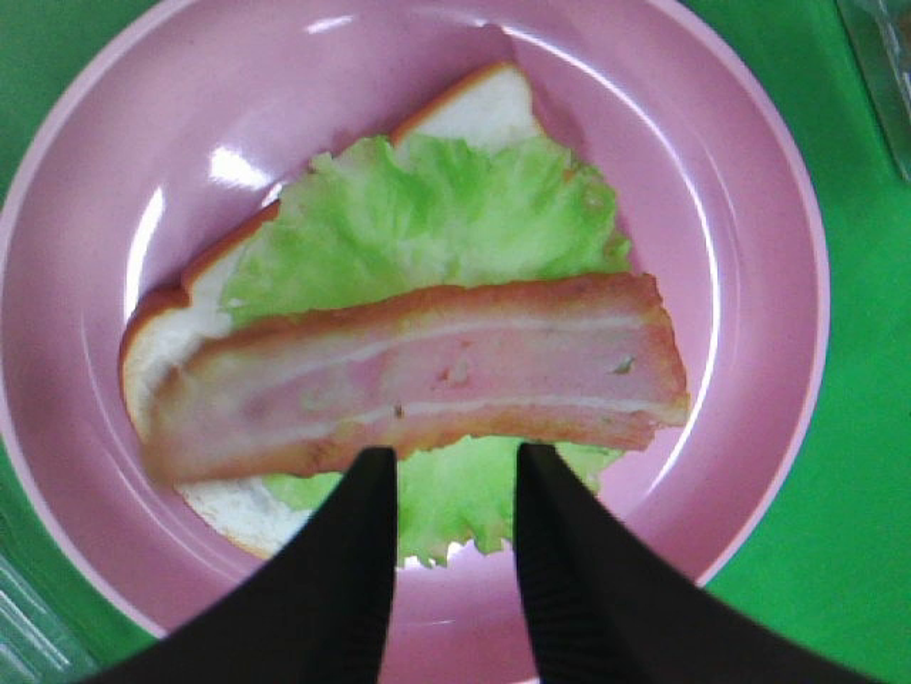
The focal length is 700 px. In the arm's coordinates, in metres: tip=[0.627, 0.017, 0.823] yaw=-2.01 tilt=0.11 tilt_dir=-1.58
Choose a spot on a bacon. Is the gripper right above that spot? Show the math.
Bacon: pixel (429, 376)
Going straight down, the gripper lands at: (425, 366)
Error right in the image ≈ 0.001 m
Error up in the image ≈ -0.003 m
Image right, in the arm's axes = (cos(yaw), sin(yaw)) = (cos(-2.01), sin(-2.01)) = (-0.425, -0.905)
Image up, in the arm's axes = (-sin(yaw), cos(yaw)) = (0.905, -0.425)
Move = error right · image right + error up · image up = 0.001 · (-0.425, -0.905) + (-0.003) · (0.905, -0.425) = (-0.003, 0.000) m
Target = tip + move = (0.627, 0.017) + (-0.003, 0.000) = (0.624, 0.017) m
Length of the move = √((-0.003)² + 0.000²) = 0.003 m
Lined up (within 0.02 m)? 0.003 < 0.02, so yes
